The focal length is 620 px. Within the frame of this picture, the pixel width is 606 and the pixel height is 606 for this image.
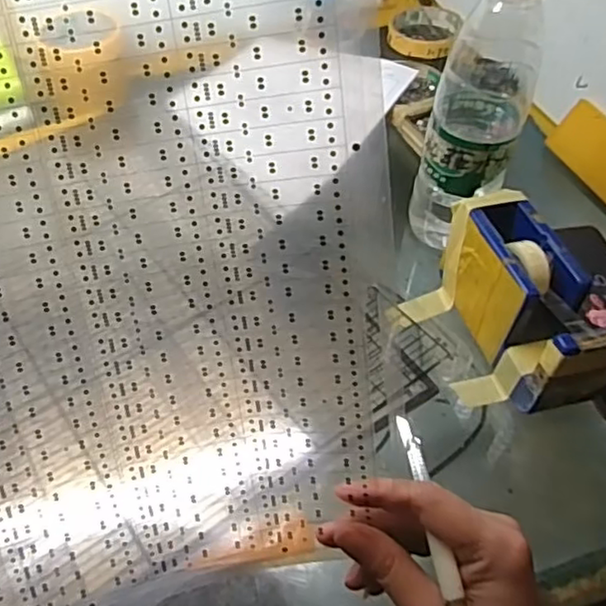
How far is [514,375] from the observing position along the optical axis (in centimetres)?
44.2

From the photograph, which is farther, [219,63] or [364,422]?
[364,422]

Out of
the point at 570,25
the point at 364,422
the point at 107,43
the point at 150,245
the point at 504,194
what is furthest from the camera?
the point at 570,25

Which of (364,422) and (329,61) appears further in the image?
(364,422)

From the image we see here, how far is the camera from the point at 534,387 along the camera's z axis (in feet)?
1.360

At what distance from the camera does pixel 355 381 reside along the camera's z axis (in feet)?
0.965

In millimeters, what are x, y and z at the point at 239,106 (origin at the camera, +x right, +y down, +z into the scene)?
(-26, -77, 238)

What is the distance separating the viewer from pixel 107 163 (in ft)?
0.799

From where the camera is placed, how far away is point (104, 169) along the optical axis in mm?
244

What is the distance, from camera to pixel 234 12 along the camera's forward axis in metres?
0.223

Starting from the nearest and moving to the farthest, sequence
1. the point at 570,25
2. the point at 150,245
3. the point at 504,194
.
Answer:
the point at 150,245
the point at 504,194
the point at 570,25

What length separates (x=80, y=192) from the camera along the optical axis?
24.6 cm

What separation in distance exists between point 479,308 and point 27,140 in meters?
0.330

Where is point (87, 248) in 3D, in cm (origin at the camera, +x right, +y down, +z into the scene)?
(-9.2, -2.3, 25.5)

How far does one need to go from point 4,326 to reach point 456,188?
1.115ft

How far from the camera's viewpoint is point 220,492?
1.039 feet

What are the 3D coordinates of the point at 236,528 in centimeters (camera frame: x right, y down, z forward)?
(-3.6, 11.4, 32.7)

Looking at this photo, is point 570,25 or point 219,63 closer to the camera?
point 219,63

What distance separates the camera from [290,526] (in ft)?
1.089

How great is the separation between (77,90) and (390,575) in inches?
10.48

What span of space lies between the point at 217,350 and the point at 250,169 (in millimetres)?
86

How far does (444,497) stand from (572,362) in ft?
0.411

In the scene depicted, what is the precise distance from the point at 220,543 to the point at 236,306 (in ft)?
0.436
